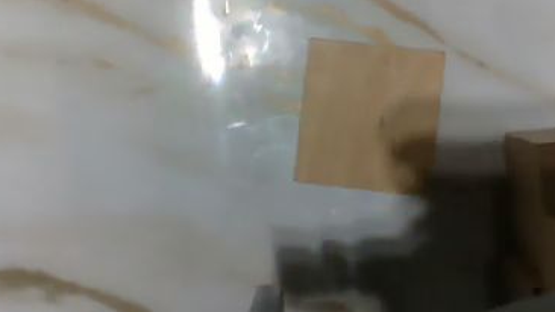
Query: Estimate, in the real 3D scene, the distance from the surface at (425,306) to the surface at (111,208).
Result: roughly 16.5 cm
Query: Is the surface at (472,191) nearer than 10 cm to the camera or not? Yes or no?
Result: no
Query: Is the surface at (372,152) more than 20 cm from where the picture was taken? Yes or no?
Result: yes
